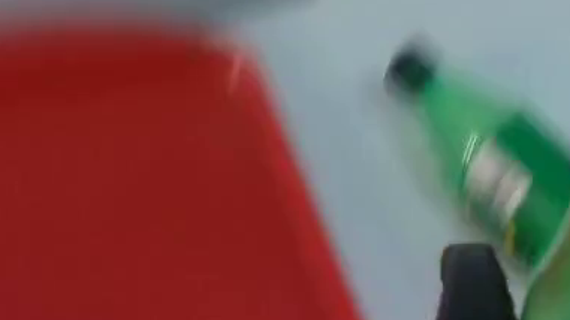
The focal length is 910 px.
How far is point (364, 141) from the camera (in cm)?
54.9
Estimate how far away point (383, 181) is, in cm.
53.1
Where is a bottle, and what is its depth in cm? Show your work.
Position in the image: (504, 163)
Endpoints: (445, 179), (519, 108)
Size in pixels = sqrt((519 - 445)**2 + (179 - 108)**2) = 103 px
Real size ~ 5.9 cm
Depth = focal length * real size / size in pixels = 910 * 5.9 / 103 = 52.1 cm
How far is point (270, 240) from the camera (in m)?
0.486
